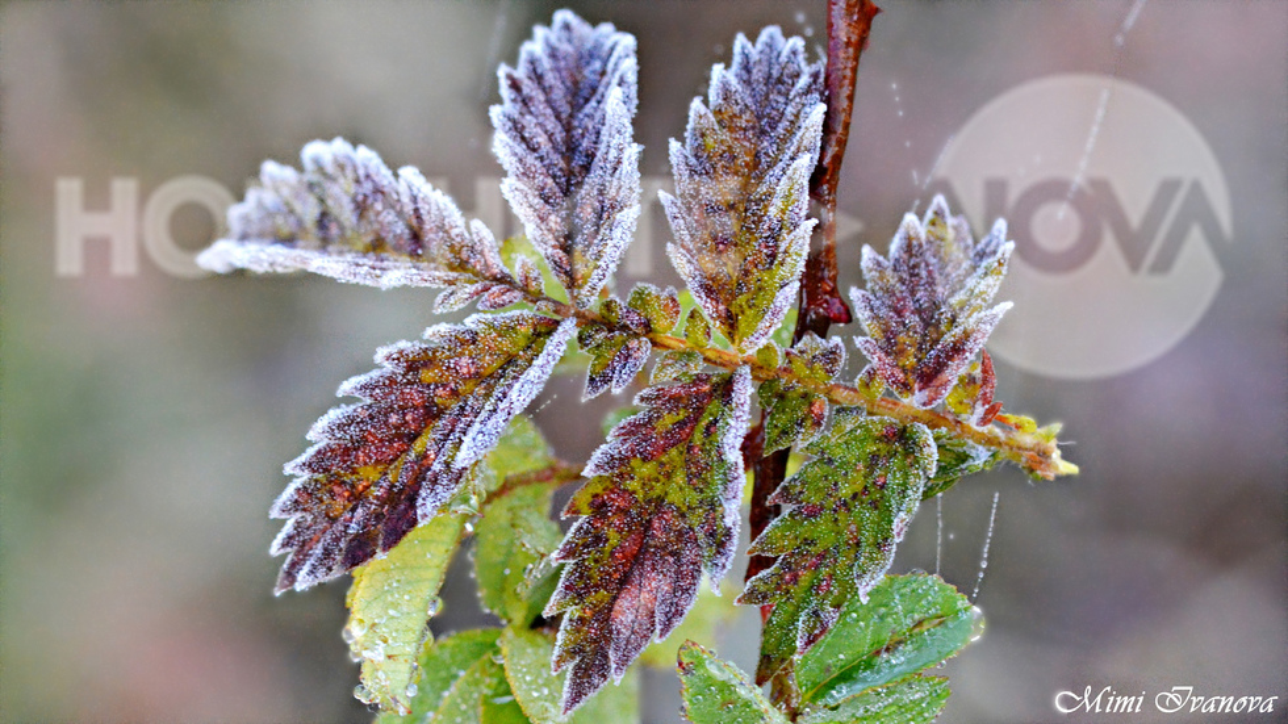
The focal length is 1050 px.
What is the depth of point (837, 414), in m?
0.09
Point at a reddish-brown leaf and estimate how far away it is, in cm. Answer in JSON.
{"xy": [408, 438], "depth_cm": 8.6}
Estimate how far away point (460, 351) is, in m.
0.09
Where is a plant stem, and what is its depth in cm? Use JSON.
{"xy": [852, 397], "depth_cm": 9.0}
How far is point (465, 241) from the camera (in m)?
0.09
